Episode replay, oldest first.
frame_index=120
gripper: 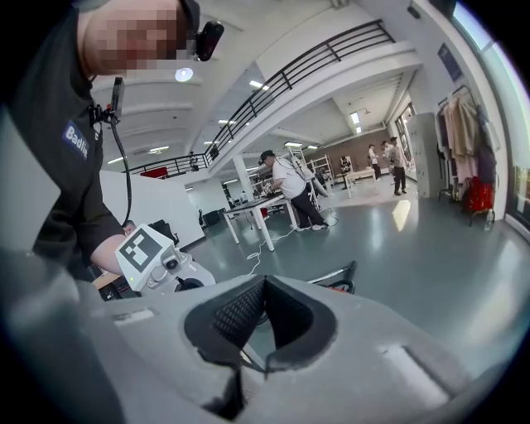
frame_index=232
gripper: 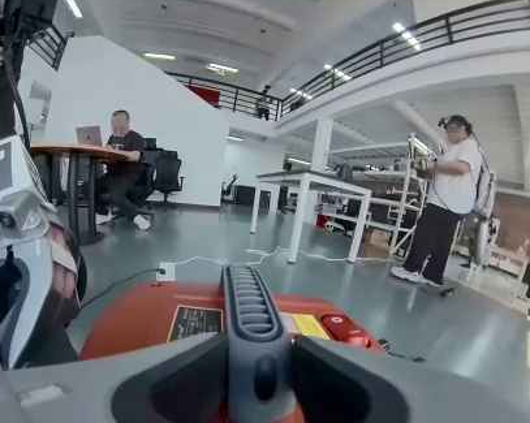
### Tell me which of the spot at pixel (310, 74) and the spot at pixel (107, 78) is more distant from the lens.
spot at pixel (310, 74)

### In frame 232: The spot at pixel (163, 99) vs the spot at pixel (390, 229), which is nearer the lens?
spot at pixel (390, 229)

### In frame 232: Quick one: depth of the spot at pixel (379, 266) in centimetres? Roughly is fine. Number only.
172

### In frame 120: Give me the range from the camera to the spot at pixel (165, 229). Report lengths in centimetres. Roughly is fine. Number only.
274

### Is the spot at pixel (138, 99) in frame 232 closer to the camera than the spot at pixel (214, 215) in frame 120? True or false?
true

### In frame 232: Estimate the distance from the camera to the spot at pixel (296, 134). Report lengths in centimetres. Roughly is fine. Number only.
558

